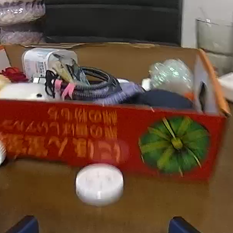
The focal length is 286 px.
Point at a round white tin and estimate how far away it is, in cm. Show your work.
Pixel: (99, 185)
Opposite edges: (74, 185), (124, 185)
Span in pixels = 124 - 74 = 50 px
True span ≈ 4.1 cm
Distance = focal length * true span / span in pixels = 286 * 4.1 / 50 = 23.5 cm
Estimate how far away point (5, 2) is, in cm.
47.5
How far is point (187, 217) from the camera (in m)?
0.214
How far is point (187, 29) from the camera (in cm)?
52.3
